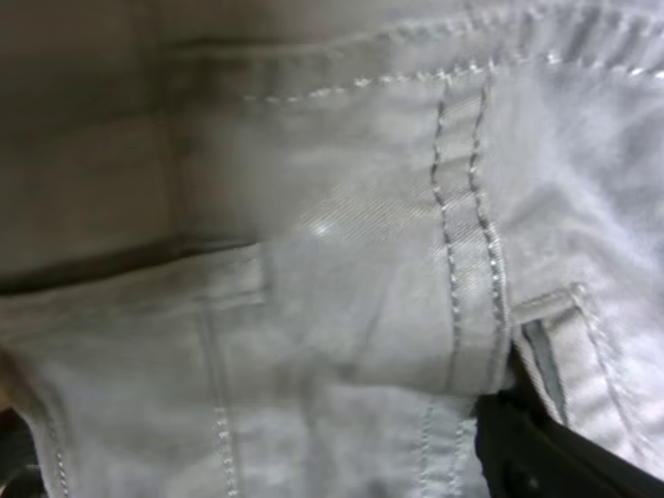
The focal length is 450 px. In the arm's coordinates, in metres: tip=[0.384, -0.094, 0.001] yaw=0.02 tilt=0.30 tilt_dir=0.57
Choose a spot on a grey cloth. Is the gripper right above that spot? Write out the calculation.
Grey cloth: at (375, 180)
Spot straight below the gripper: (273, 404)
Gap right in the image ≈ 0.020 m
Gap up in the image ≈ 0.049 m
Image right, in the arm's axes = (cos(yaw), sin(yaw)) = (cos(0.02), sin(0.02)) = (1.000, 0.020)
Image up, in the arm's axes = (-sin(yaw), cos(yaw)) = (-0.020, 1.000)
Move = gap right × image right + gap up × image up = 0.020 × (1.000, 0.020) + 0.049 × (-0.020, 1.000) = (0.019, 0.049) m
Goal = tip + move = (0.384, -0.094) + (0.019, 0.049) = (0.403, -0.045) m
Distance to move = √(0.019² + 0.049²) = 0.053 m
Lined up (within 0.02 m)? 0.053 ≥ 0.02, so no
